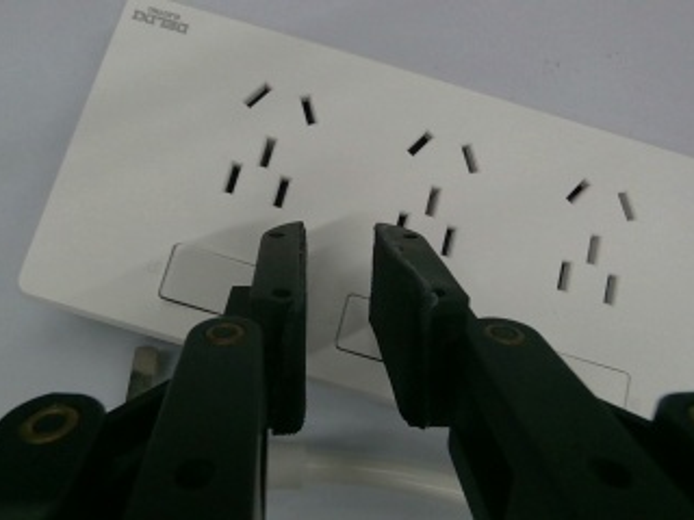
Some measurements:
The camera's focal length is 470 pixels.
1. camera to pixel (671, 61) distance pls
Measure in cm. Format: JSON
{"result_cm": 17.0}
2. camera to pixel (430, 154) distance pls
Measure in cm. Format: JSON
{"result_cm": 12.5}
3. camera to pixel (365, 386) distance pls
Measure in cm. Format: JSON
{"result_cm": 11.4}
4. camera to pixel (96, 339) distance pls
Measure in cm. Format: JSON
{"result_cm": 12.8}
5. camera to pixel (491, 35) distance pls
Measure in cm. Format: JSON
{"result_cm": 16.2}
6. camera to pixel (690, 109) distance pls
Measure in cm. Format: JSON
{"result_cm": 16.8}
